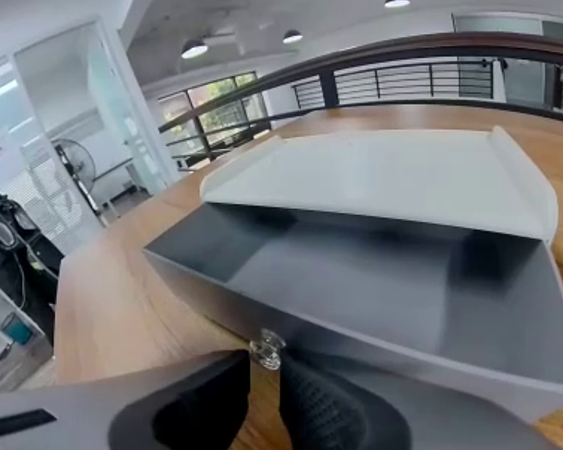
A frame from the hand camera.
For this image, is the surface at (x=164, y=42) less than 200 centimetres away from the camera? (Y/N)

N

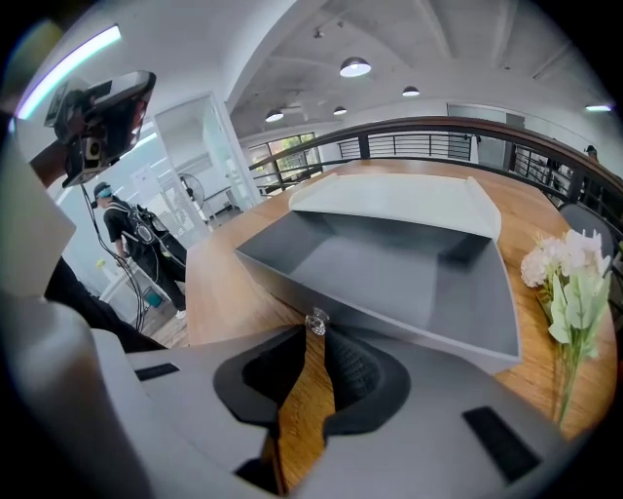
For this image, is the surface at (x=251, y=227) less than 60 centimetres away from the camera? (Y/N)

Y

